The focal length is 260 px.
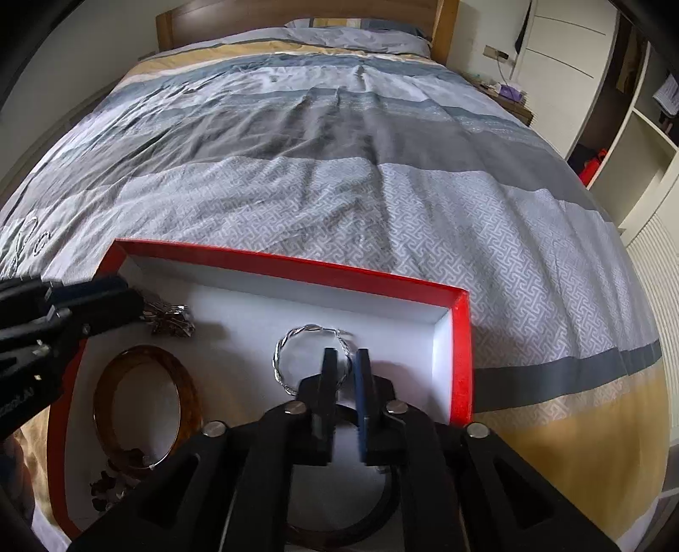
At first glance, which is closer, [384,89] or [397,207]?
[397,207]

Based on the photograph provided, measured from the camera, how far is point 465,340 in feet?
0.320

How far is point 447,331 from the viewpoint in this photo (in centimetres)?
11.6

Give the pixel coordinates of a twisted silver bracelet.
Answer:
[281,361]

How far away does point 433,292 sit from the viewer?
0.362 ft

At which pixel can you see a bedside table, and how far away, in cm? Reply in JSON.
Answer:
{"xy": [521, 112], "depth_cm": 95.5}

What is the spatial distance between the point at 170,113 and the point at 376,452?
22.60 inches

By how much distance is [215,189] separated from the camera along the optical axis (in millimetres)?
184

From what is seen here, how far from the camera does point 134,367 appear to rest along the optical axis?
0.112m

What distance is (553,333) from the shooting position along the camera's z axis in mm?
126

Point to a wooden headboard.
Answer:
(296,13)

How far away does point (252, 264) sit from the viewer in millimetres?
117

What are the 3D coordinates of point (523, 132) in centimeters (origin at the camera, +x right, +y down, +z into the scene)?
(32.5, -28.6, 33.0)

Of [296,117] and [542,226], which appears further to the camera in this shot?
[296,117]

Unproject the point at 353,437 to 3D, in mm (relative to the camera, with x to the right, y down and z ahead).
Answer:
(4, 68, 107)

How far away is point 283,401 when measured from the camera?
4.50 inches

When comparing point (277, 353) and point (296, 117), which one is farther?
point (296, 117)

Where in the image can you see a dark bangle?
[340, 534]

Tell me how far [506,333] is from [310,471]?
12.7 centimetres

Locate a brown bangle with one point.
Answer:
[140,407]

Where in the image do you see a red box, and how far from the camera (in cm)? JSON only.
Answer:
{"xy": [293, 265], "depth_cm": 11.3}

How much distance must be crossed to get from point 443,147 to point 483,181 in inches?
2.78

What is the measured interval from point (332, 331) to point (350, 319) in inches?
0.44
